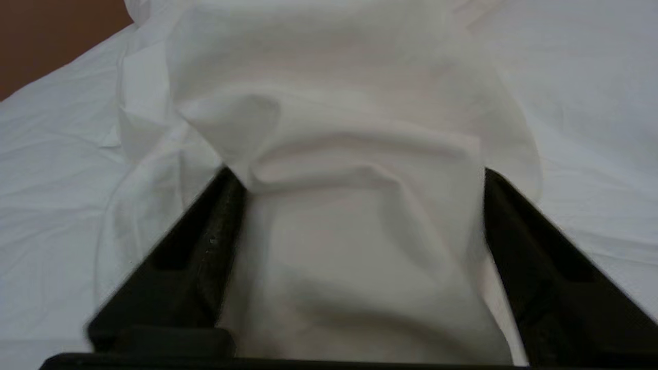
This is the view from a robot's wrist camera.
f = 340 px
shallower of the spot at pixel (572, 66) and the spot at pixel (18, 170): spot at pixel (572, 66)
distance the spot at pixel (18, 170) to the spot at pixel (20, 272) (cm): 20.0
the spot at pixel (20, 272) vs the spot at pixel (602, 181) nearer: spot at pixel (602, 181)
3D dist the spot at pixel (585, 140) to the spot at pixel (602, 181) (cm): 4.1
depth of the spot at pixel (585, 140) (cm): 30.6
